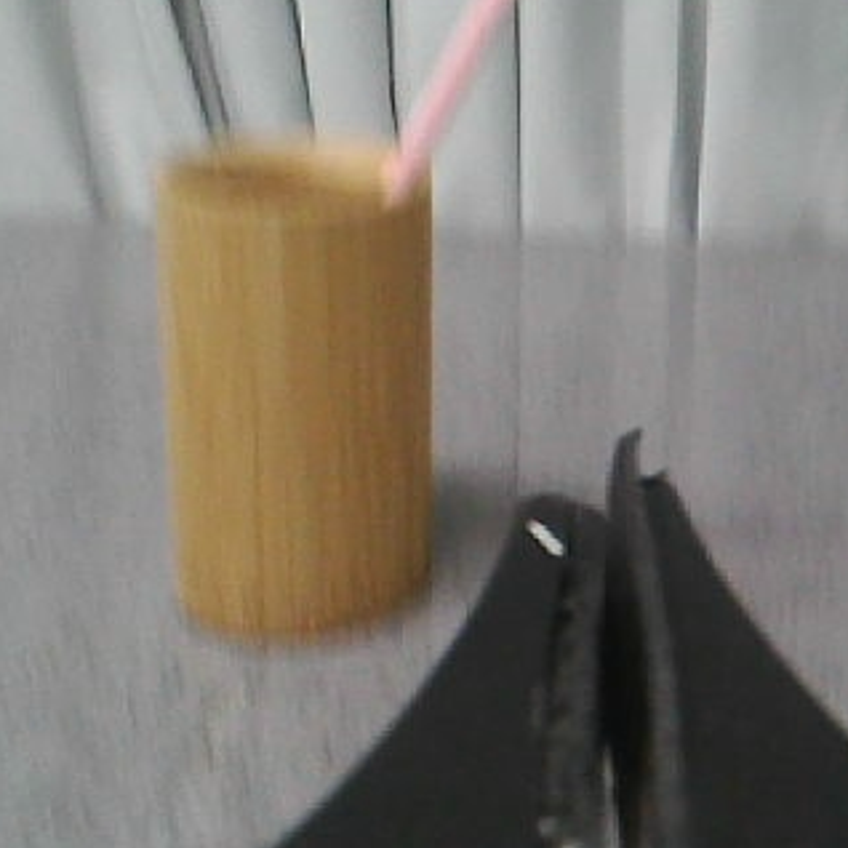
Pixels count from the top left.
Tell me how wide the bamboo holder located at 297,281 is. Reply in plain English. I'd estimate 75 mm.
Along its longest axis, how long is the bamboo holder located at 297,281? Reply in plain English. It measures roughly 153 mm.
